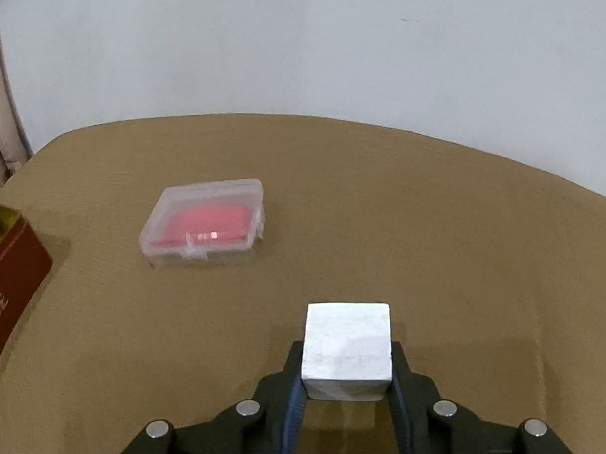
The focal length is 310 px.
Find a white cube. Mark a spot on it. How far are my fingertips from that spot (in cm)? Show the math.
Where the fingertips would meet: at (350, 343), depth ≈ 12.9 cm
White cube: at (347, 350), depth ≈ 9.8 cm
Ahead = object depth − fingertip depth = 9.8 − 12.9 = -3.1 cm
Right of the fingertips ≈ -0.1 cm
Down from the fingertips ≈ -0.7 cm
Total distance = √(ahead² + right² + down²) = √((-3.1)² + (-0.1)² + (-0.7)²) = 3.2 cm
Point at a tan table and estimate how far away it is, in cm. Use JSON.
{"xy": [500, 248], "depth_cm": 18.3}
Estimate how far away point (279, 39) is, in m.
0.277
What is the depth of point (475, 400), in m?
0.119
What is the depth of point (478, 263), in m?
0.174
